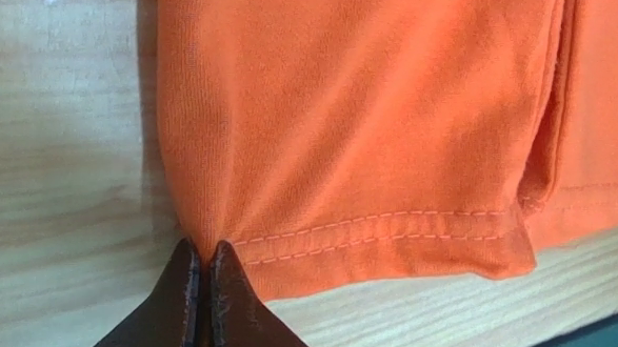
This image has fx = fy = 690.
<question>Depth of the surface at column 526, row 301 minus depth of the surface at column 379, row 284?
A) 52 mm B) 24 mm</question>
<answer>A) 52 mm</answer>
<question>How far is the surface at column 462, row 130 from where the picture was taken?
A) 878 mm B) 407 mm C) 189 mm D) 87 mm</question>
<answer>C) 189 mm</answer>
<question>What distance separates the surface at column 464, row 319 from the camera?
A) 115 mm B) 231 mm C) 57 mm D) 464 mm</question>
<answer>B) 231 mm</answer>
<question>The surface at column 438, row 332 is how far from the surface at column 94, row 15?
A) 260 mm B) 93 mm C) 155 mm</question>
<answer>C) 155 mm</answer>
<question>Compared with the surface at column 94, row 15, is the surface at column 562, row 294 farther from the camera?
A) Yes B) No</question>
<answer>A) Yes</answer>
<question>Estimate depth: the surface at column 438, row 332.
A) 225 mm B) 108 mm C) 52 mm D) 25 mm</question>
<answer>A) 225 mm</answer>
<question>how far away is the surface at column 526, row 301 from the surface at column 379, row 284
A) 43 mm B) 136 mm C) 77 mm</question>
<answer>C) 77 mm</answer>
